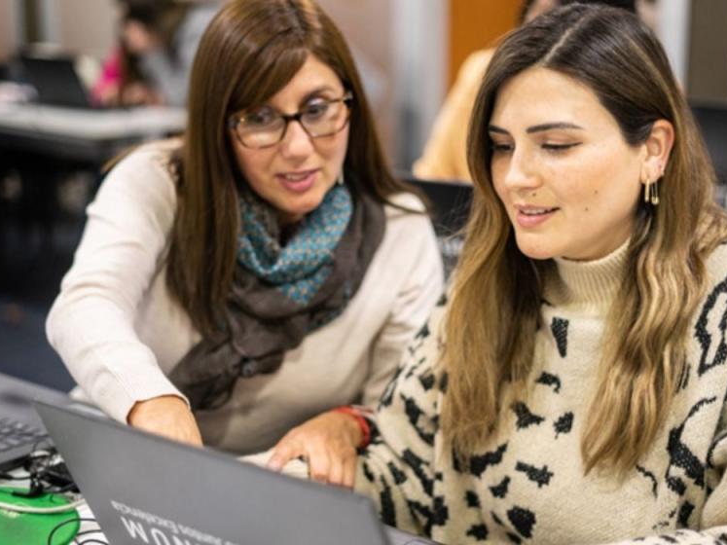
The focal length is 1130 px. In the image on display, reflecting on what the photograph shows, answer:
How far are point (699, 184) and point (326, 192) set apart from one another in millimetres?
653

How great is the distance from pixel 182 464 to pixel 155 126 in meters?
3.96

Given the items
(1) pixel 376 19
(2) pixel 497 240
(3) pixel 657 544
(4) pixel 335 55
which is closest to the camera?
(3) pixel 657 544

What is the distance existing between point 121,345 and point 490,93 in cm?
58

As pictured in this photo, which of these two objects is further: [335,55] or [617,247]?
[335,55]

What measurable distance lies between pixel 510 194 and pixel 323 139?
1.52 feet

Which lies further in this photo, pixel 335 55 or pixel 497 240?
pixel 335 55

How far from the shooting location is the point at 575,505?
1.33 meters

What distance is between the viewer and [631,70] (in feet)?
4.12

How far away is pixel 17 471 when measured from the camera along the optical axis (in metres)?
1.52

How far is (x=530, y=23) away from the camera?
133cm

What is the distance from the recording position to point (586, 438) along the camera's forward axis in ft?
4.33

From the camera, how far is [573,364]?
1.38 meters

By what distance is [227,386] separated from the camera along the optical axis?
1.75 meters

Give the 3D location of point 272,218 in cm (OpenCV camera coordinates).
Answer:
(-14, -8, 177)

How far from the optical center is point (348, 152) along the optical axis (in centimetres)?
184

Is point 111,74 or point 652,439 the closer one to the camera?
point 652,439

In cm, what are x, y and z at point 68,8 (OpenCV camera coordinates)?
(-200, -179, 765)

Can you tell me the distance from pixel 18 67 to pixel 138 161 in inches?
214

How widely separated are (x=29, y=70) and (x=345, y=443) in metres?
4.08

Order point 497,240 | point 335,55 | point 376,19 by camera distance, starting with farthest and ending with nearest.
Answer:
point 376,19 > point 335,55 > point 497,240

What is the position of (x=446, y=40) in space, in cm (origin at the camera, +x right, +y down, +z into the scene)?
(41, -115, 561)

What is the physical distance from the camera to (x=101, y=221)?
1.70 metres
